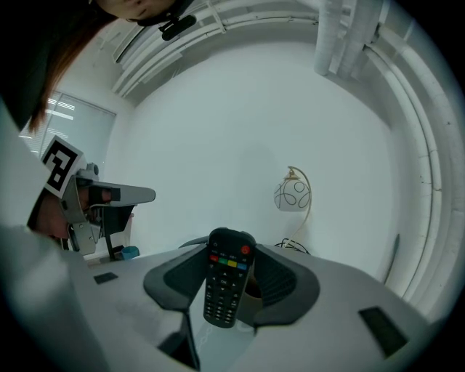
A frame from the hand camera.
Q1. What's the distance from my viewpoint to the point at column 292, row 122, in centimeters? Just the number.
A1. 54.1

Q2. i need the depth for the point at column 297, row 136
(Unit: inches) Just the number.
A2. 21.0

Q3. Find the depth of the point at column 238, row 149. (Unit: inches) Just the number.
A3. 25.4

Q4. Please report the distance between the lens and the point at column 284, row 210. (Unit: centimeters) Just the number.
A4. 34.6

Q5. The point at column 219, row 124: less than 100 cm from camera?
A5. yep

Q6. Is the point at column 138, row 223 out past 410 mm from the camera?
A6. yep

